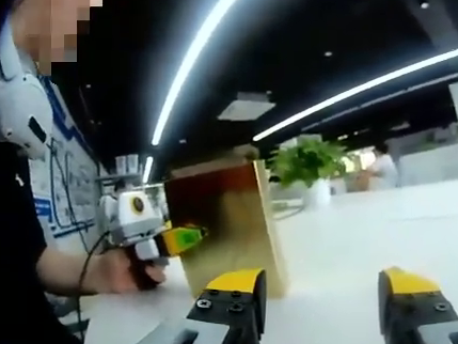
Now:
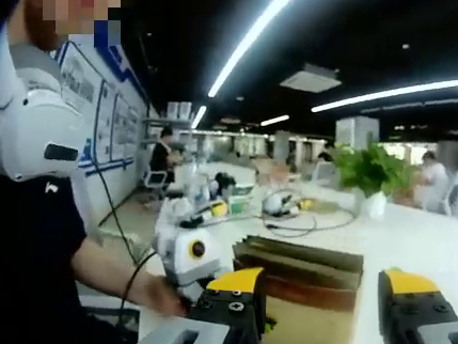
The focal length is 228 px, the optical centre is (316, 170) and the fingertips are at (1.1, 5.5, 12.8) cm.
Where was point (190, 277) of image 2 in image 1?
[135, 229]
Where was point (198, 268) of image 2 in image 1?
[141, 222]
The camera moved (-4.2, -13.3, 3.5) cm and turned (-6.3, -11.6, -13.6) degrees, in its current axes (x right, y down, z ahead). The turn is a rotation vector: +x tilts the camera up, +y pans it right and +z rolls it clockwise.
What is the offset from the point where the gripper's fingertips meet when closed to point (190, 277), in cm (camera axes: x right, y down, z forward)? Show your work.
Same point in image 1: (135, 229)
Lens distortion: too large to triangulate
Estimated depth: about 23.0 cm
Right of the camera: about -15.9 cm
Down from the camera: about 13.3 cm
From the fingertips = (right, down, depth) - fingertips = (-15.9, 13.3, 23.0) - (1.1, 5.5, 12.8) = (-17.0, 7.8, 10.2) cm
Between the fingers? no
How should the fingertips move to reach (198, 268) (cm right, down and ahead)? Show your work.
Same point in image 1: (141, 222)
Lens distortion: too large to triangulate
Estimated depth: about 24.3 cm
Right of the camera: about -15.3 cm
Down from the camera: about 12.6 cm
From the fingertips = (right, down, depth) - fingertips = (-15.3, 12.6, 24.3) - (1.1, 5.5, 12.8) = (-16.4, 7.1, 11.5) cm
Between the fingers? no
